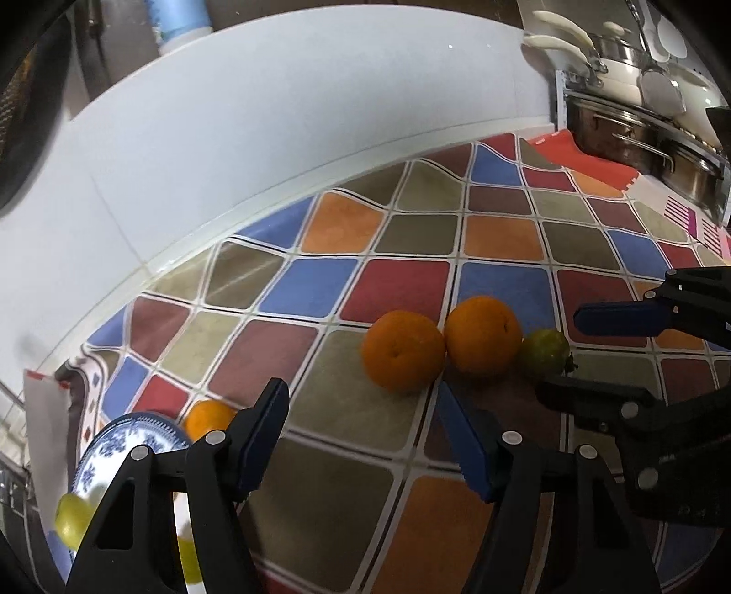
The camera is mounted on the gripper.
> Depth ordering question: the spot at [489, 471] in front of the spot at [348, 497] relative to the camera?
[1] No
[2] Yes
2
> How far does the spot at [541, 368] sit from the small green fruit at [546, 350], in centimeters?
0.9 centimeters
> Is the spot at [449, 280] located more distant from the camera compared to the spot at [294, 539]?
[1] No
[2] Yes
2
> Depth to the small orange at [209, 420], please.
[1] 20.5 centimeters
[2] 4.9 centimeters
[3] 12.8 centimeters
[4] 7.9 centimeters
3
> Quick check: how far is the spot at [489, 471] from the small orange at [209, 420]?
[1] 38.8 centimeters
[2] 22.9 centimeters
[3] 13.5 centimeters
3
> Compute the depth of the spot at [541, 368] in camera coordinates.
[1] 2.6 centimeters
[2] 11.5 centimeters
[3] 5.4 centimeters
2
